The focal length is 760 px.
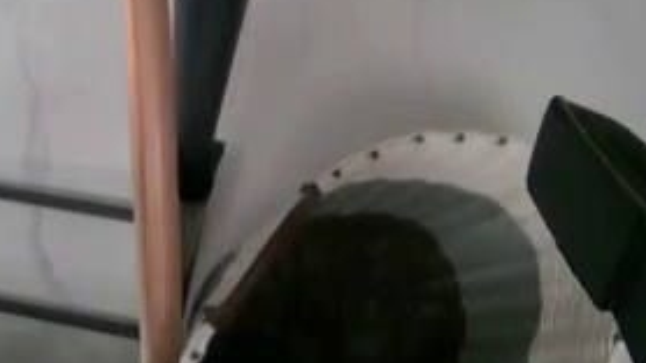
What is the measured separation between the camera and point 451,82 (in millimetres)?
1187

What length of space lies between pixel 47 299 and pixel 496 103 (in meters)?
0.722

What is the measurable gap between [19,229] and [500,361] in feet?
2.100

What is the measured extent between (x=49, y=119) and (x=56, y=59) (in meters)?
0.093

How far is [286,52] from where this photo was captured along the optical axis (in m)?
1.137

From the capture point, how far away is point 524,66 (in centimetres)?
121.6

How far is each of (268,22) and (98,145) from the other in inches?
12.49

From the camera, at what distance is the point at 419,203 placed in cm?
90.4

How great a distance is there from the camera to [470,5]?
3.980 feet

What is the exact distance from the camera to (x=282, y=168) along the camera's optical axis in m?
1.105

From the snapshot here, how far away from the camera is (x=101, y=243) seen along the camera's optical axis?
102.9 centimetres

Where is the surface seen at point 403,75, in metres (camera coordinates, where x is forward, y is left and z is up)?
(1.172, -0.116, 0.162)

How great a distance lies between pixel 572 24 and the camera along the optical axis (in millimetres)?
1245

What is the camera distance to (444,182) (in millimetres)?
815

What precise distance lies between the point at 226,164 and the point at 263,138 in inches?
2.66

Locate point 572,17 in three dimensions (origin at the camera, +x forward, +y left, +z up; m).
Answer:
(1.246, -0.384, 0.259)

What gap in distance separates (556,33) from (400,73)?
0.857ft

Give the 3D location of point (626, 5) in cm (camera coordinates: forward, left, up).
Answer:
(126.8, -47.2, 28.0)
